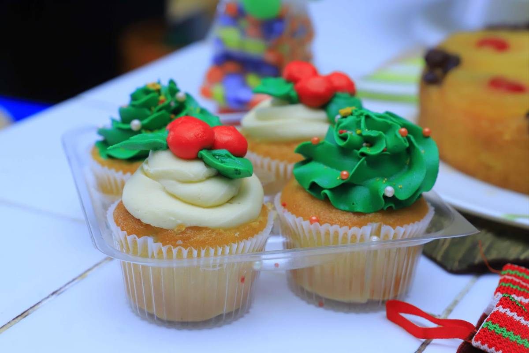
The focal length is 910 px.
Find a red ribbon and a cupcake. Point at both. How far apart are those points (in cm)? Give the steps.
Red ribbon: pixel (426, 332), depth ≈ 39.9 cm
Cupcake: pixel (191, 223), depth ≈ 38.7 cm
Difference across the image ≈ 11.3 cm
Depth difference = 39.9 − 38.7 = 1.2 cm
Total distance = √(difference across the image² + depth difference²) = √(11.3² + 1.2²) = 11.4 cm
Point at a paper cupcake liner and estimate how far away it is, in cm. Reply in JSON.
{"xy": [188, 283], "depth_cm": 39.5}
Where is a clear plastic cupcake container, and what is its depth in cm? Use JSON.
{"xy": [240, 269], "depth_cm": 40.1}
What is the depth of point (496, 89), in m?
0.517
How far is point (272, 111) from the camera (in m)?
0.484
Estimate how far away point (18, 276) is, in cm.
43.1
